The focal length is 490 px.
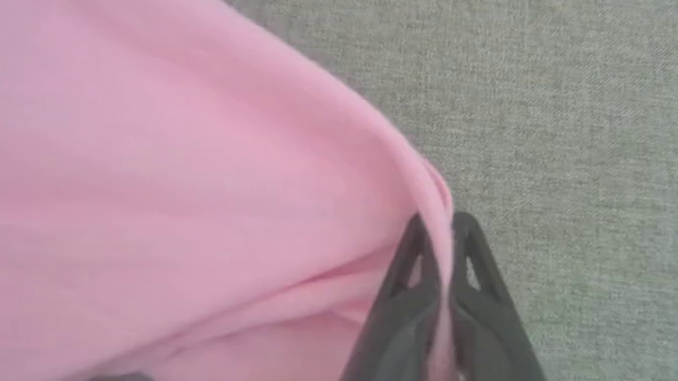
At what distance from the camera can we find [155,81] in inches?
5.75

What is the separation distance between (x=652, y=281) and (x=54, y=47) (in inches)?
6.91

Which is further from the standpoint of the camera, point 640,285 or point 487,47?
point 487,47

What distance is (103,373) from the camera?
0.130m

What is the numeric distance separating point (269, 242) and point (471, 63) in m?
0.076

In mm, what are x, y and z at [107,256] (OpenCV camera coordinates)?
(-56, 16, 133)

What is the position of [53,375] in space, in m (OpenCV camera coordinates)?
(-0.066, 0.043, 0.127)

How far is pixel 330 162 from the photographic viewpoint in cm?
13.4

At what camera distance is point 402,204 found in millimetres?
121

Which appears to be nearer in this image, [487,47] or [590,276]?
[590,276]

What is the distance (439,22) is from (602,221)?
2.95 inches

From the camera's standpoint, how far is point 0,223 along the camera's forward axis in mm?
138

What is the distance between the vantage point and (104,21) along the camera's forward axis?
0.151 meters

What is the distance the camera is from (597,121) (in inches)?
5.10

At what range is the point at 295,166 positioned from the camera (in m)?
0.136

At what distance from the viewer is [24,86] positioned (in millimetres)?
149

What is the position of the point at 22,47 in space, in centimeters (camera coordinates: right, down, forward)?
(-8.9, -4.1, 15.3)

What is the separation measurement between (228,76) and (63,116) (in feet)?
0.146

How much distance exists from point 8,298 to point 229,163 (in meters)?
0.061

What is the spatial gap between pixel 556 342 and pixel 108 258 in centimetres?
11.2
